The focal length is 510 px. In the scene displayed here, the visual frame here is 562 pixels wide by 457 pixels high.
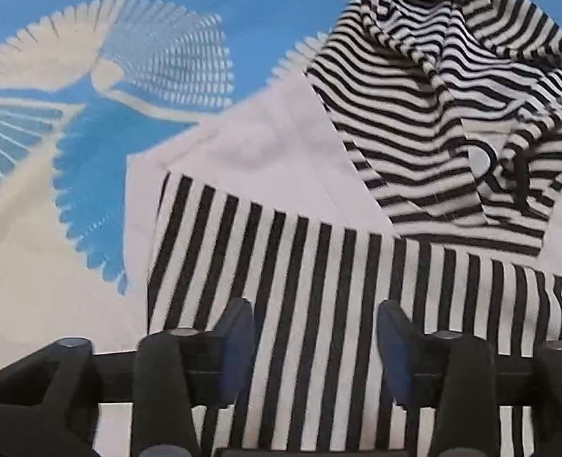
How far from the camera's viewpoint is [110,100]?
40.3 centimetres

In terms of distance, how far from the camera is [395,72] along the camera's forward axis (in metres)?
0.426

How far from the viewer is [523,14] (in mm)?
456

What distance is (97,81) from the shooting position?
41.6 centimetres

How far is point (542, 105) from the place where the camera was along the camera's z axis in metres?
0.371

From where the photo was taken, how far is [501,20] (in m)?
0.464

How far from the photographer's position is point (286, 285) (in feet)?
1.043

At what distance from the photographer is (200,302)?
30.7cm

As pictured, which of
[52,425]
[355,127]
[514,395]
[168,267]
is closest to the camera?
[52,425]

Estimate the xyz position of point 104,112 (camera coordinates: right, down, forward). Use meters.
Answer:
(-0.149, -0.094, 0.396)

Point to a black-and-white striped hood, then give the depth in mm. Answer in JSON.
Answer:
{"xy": [455, 113], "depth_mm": 369}

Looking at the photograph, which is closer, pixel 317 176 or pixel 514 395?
pixel 514 395

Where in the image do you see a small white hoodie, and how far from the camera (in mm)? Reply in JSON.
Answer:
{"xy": [263, 148], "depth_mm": 372}

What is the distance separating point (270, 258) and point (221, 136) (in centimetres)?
11.0

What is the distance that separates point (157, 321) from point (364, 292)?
0.429ft

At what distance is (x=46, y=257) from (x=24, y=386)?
0.899 feet

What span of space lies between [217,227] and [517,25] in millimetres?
379

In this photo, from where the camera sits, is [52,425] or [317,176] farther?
[317,176]

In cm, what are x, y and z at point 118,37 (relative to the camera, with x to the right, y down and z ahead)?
(-16.2, -18.3, 45.0)
